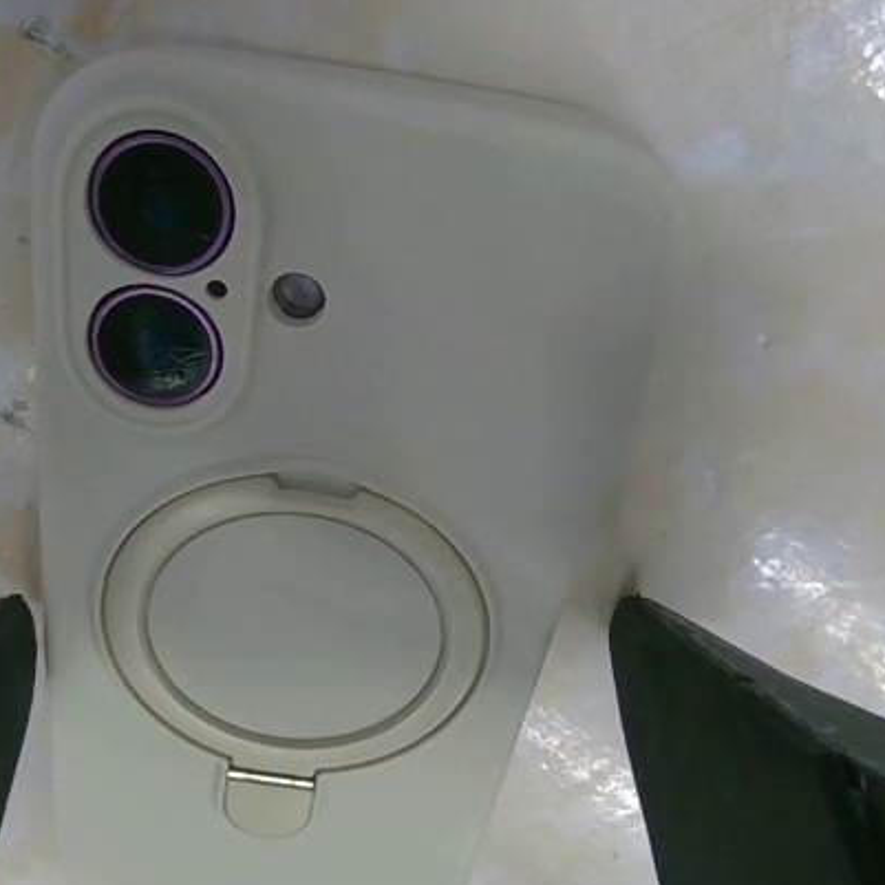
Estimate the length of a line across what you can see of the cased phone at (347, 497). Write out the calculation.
Physical size ≈ 7.9 cm
Endpoints: (37, 456), (600, 531)
Size in pixels = √((600 − 37)² + (531 − 456)²) = 568 px
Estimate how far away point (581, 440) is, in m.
0.126
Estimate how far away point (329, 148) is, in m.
0.109
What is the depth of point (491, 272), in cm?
11.4
